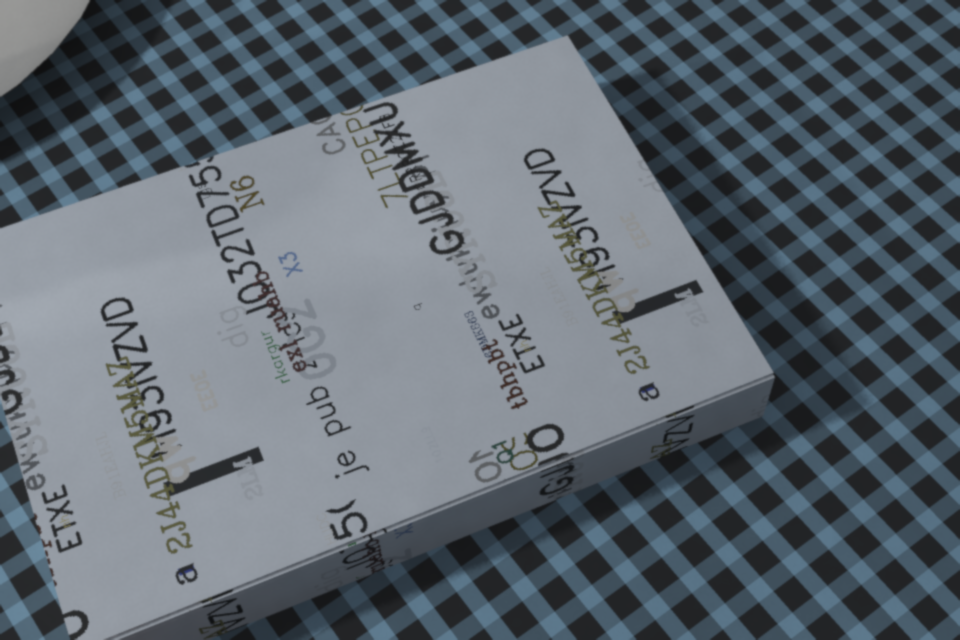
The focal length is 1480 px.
Straight-line distance, the point at (382, 462) to the point at (831, 427) in inches? -> Close to 4.9 inches.
Give me the depth of the point at (219, 452). Measure in inches. -> 15.0 inches from the camera.
Less than 30 inches from the camera: is that where the point at (831, 427) is? (Y/N) -> Y
What's the camera's distance to the point at (382, 462) in inches? -> That's 14.9 inches.
Could you estimate how far the point at (245, 225) is from the camera in inches? -> It's 16.5 inches away.
Okay, the point at (311, 279) versus the point at (305, 61): which one's closer to the camera? -> the point at (311, 279)
How far off is the point at (107, 448) from whoever took this picture in inches? -> The point at (107, 448) sits about 15.1 inches away.
